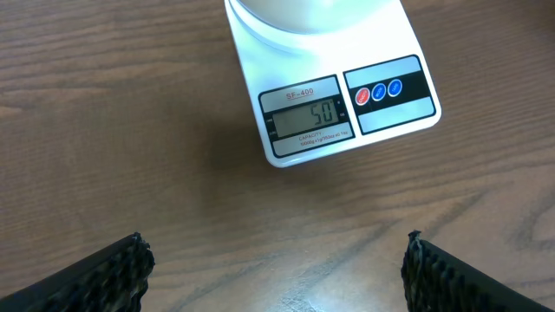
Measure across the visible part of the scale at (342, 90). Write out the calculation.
Physical size ~ 14.9 cm
Edges: (247, 86), (416, 39)
Size in the image = sqrt((416 - 247)**2 + (86 - 39)**2) = 175 px
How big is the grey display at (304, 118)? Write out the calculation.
Physical size ~ 5.1 cm
Edges: (275, 126), (335, 110)
Size in the image = sqrt((335 - 275)**2 + (126 - 110)**2) = 62 px
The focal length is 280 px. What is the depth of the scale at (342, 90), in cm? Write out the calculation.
Distance = focal length * physical size / size in the image = 280 * 14.9 / 175 = 23.8 cm
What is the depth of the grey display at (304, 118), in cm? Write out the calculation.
Distance = focal length * physical size / size in the image = 280 * 5.1 / 62 = 23.0 cm
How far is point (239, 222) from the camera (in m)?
0.225
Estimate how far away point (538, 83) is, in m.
0.254
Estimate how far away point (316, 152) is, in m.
0.224
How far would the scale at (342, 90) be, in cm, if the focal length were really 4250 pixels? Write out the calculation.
Distance = focal length * physical size / size in the image = 4250 * 14.9 / 175 = 361.9 cm
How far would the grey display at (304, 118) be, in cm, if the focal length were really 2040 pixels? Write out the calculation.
Distance = focal length * physical size / size in the image = 2040 * 5.1 / 62 = 167.8 cm
